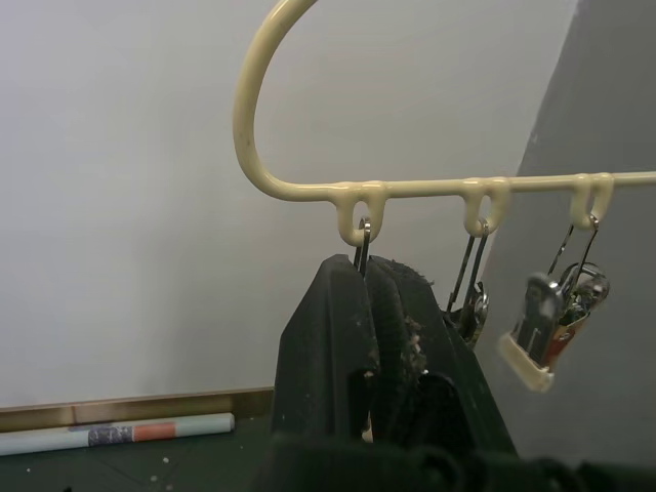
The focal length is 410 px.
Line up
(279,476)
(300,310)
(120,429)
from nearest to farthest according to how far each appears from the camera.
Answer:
(279,476) < (300,310) < (120,429)

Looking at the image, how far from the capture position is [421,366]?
0.217 ft

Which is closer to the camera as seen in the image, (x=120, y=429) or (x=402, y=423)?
(x=402, y=423)

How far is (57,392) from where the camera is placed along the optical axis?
2.838ft

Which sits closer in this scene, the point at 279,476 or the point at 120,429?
the point at 279,476

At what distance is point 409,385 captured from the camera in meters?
0.065

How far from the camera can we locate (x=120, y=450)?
92.9cm

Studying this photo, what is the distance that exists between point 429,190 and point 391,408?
3.27 inches

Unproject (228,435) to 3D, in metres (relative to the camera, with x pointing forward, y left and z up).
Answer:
(0.970, 0.241, -0.454)

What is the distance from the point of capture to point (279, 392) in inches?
2.73

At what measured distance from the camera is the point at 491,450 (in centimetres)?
6.1

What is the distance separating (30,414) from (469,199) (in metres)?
1.079

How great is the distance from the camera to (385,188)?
4.87 inches

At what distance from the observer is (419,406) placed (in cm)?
6.5

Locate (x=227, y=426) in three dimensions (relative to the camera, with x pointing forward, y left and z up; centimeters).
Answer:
(95.1, 23.9, -42.6)

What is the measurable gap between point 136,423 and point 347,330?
3.441 ft

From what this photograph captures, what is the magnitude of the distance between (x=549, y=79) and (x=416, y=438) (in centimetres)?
101.0

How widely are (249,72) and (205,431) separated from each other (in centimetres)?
101.1

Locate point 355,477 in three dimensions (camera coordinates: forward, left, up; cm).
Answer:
(5.3, -0.3, -3.0)

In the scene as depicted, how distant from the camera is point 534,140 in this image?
0.905 metres

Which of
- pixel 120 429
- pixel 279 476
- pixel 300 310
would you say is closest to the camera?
pixel 279 476

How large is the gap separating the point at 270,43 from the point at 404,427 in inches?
3.28
